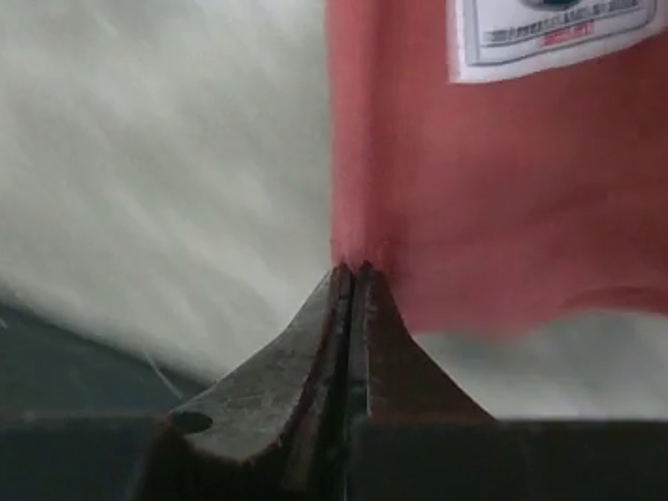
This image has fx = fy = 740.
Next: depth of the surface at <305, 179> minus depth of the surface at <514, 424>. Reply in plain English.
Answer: Looks like 12.4 cm.
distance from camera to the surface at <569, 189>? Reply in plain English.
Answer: The depth is 14.6 cm.
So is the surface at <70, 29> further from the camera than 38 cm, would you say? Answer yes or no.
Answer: no
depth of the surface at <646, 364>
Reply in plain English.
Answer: The surface at <646, 364> sits about 16.5 cm away.
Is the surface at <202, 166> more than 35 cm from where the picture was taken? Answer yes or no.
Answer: no
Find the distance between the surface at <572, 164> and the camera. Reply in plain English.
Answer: It's 14.4 cm away.
